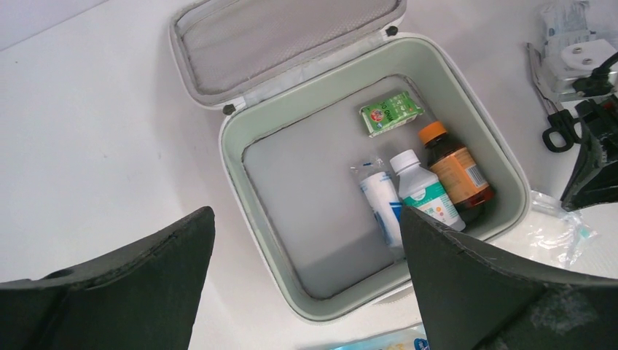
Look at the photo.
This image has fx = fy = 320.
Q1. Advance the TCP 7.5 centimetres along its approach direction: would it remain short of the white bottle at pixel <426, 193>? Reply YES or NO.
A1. YES

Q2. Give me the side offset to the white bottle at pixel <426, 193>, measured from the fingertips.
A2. right 12.1 centimetres

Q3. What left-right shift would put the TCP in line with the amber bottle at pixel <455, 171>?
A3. right 15.4 centimetres

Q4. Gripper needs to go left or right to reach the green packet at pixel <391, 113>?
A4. right

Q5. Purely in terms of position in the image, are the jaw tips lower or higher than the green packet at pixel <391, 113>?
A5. lower

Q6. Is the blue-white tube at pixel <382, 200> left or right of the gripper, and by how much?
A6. right 7.9 centimetres

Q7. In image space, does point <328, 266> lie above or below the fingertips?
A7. below

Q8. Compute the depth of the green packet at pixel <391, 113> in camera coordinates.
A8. 36.6 centimetres

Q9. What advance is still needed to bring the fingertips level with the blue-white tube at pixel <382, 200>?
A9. 11.3 centimetres

